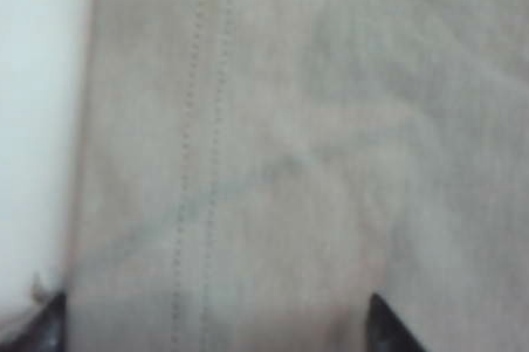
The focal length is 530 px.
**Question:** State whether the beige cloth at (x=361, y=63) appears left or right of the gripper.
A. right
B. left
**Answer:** A.

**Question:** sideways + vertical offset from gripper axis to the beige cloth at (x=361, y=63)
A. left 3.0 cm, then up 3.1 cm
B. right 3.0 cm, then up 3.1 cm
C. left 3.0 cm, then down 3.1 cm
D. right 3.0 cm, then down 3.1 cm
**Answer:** B.

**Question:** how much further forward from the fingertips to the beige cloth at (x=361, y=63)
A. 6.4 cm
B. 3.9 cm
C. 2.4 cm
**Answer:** B.

